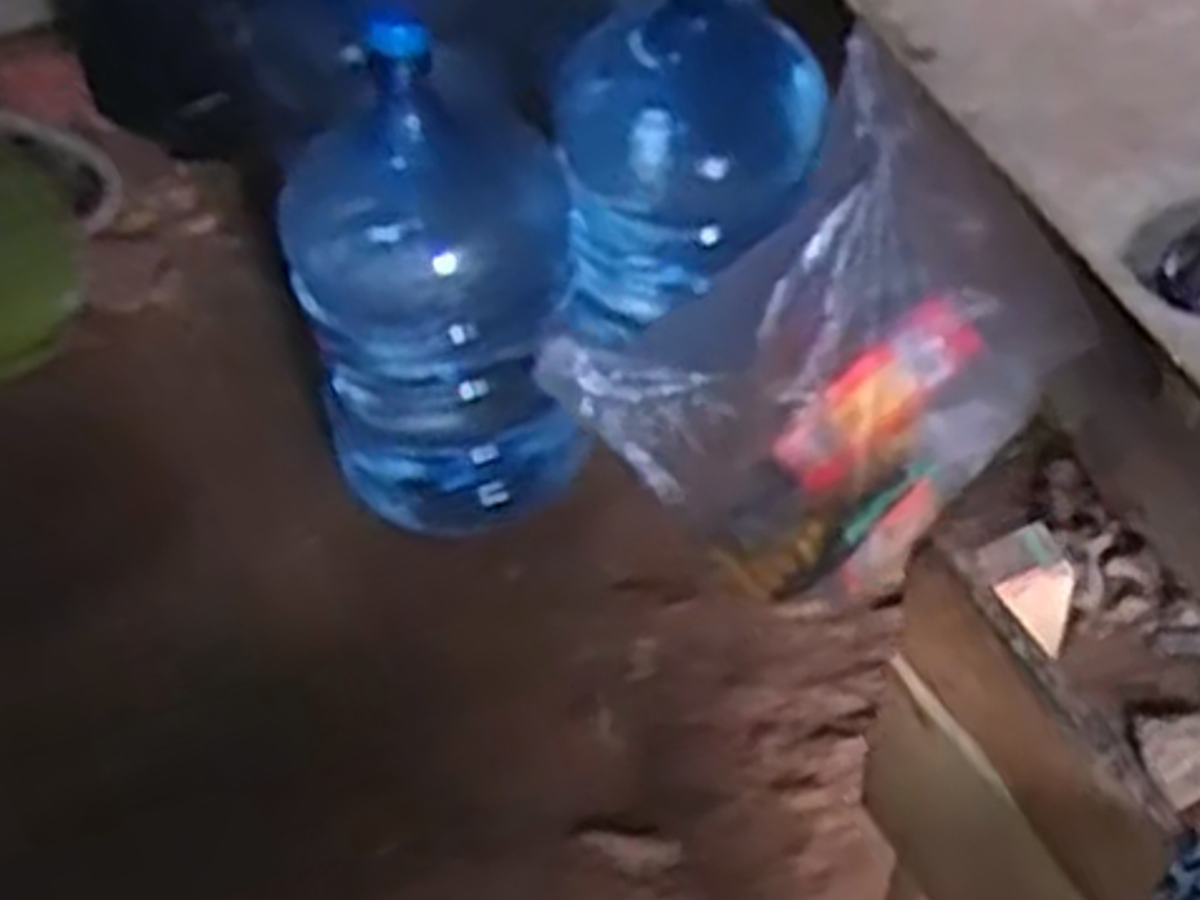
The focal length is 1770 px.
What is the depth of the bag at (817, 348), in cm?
101.9
